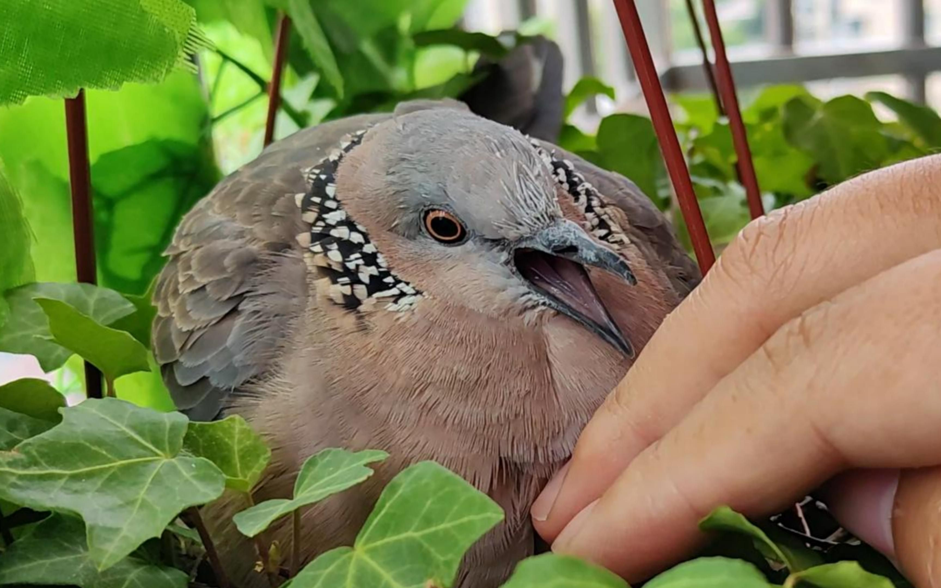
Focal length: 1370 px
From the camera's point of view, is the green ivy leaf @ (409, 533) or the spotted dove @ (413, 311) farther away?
spotted dove

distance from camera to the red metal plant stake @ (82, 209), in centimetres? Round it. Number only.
31

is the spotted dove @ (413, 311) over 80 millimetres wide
Yes.

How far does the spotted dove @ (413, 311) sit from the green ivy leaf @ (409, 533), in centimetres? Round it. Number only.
9

